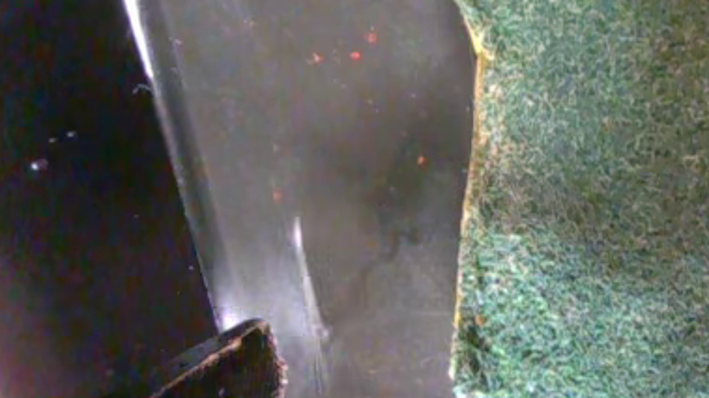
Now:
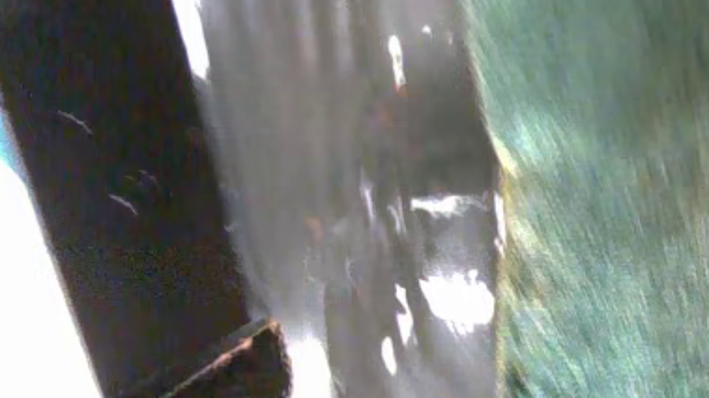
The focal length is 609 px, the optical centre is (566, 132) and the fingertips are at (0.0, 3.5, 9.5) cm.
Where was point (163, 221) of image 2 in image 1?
[86, 177]
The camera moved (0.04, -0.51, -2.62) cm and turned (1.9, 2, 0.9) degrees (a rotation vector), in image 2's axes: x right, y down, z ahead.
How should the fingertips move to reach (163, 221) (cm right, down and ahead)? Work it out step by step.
In image 1: (86, 177)
Lens distortion: small
With the camera's turn undone = (86, 177) rotated by (-1.9, -2, -0.9) degrees = (50, 207)
Parallax in x = 50 − 163 = -113 px
Pixels from centre = 50 − 566 = -516 px
Depth = (focal length × move right − pixels from centre × move ahead) ÷ parallax = (609 × 0.04 − (-516) × (-2.62)) ÷ (-113) = (24.36 − 1351.92) ÷ (-113) = -1327.56 ÷ (-113) = 11.7 cm
Right of the camera = (x − centre x) × depth ÷ focal length = (163 − 566) × 11.7 ÷ 609 = -7.7 cm
Down from the camera = (y − centre y) × depth ÷ focal length = (221 − 132) × 11.7 ÷ 609 = 1.7 cm
From the fingertips = (right, down, depth) − fingertips = (-7.7, 1.7, 11.7) − (0.0, 3.5, 9.5) = (-7.7, -1.8, 2.2) cm
If I closed now, would that point be between the fingertips? no
